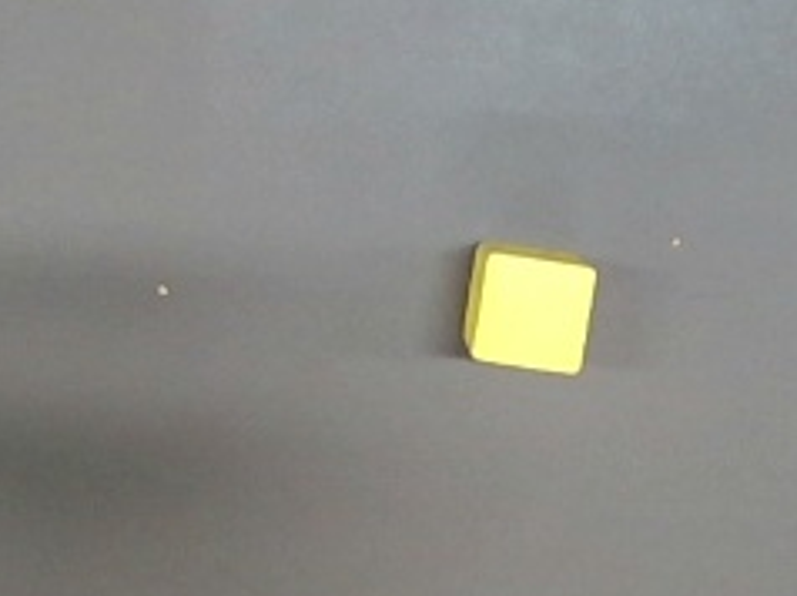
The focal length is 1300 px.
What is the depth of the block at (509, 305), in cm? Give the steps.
Physical size ≈ 5.7 cm
Opposite edges: (463, 298), (589, 319)
Size in pixels = sqrt((589 - 463)^2 + (319 - 298)^2) = 128 px
Distance from the camera = focal length * physical size / size in pixels = 1300 * 5.7 / 128 = 57.9 cm
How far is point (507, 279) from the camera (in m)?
0.581
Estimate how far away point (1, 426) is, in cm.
63.5
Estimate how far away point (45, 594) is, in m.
0.646
